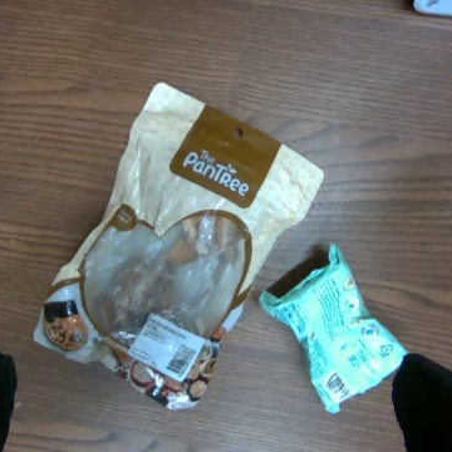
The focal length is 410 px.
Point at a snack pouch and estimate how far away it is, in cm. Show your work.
Position in the image: (216, 187)
Edges: (116, 373), (242, 123)
Apparent size = √((242 − 116)² + (373 − 123)²) = 280 px
True size ≈ 21.8 cm
Distance from the camera = focal length × true size / apparent size = 410 × 21.8 / 280 = 31.9 cm
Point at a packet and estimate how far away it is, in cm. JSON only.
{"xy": [355, 353], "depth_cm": 31.2}
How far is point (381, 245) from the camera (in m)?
0.336
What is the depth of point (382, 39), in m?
0.332
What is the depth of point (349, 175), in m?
0.335
